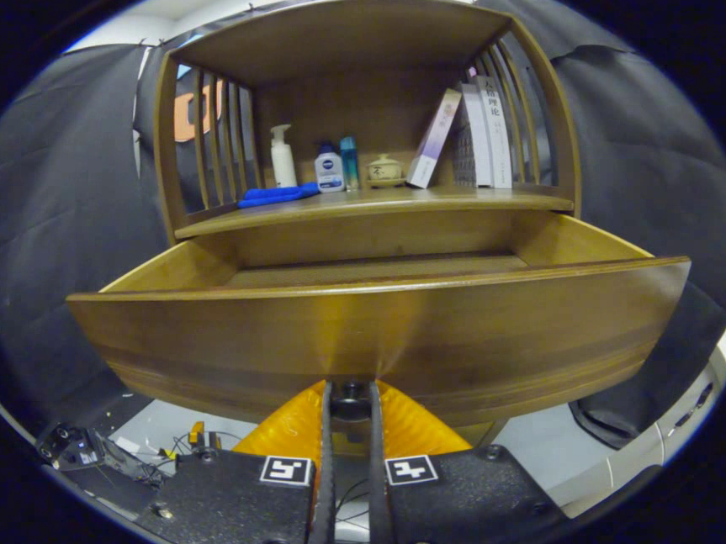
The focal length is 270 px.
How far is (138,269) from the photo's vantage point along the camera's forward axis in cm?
21.9

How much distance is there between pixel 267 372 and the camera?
143 mm

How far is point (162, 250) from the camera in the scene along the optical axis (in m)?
0.941

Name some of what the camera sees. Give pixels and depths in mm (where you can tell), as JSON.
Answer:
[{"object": "wooden drawer", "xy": [378, 332], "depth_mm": 128}, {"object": "slim teal bottle", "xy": [351, 164], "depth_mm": 562}, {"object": "blue cloth", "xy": [276, 196], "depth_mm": 489}, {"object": "small lidded pot", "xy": [384, 171], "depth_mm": 520}, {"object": "white pump bottle", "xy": [283, 157], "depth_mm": 522}, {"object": "roof panel", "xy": [344, 33]}]

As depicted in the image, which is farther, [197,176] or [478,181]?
[197,176]

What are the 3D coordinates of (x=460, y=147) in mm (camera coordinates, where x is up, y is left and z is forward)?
(289, -200, 469)

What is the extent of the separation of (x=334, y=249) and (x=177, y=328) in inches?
12.58

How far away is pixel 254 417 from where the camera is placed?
0.545 feet

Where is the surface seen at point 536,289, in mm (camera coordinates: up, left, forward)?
(-10, -87, 116)

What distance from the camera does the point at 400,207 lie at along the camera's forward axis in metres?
0.294

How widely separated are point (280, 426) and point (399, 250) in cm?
36.5

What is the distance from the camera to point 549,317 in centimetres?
12.3

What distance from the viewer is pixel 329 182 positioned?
57.6 centimetres

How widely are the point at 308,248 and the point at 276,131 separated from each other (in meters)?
0.336

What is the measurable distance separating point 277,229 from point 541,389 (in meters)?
0.426

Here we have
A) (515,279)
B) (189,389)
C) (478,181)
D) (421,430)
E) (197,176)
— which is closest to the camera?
(421,430)

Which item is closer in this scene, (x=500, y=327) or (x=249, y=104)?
(x=500, y=327)

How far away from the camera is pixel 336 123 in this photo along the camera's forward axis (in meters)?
0.546
